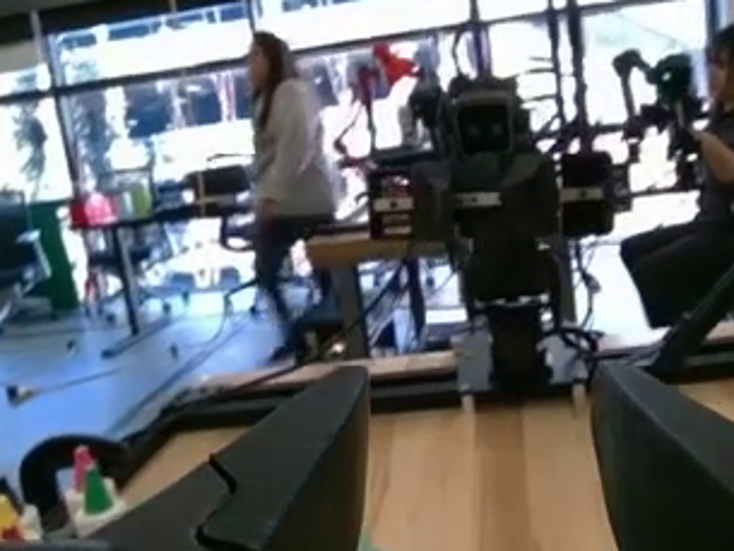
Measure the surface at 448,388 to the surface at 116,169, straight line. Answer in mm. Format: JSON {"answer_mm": 4264}
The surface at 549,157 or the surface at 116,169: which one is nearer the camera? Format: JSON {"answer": "surface at 549,157"}
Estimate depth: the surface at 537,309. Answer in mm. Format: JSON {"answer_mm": 741}
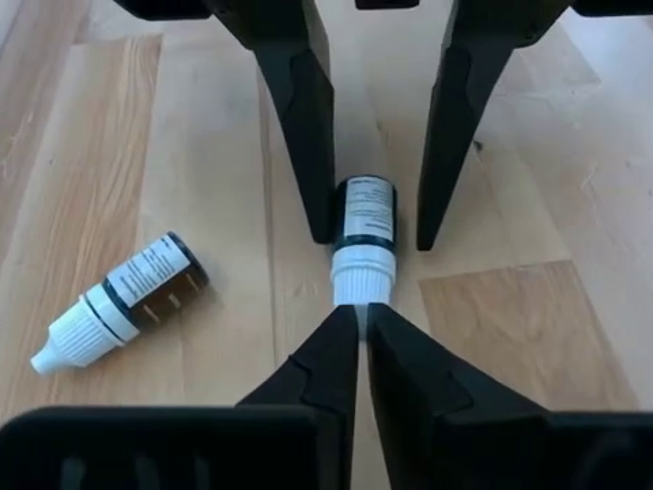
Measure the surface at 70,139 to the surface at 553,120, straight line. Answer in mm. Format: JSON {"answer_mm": 184}
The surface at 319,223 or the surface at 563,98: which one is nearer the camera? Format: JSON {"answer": "surface at 319,223"}
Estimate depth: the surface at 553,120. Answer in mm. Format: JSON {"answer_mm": 162}
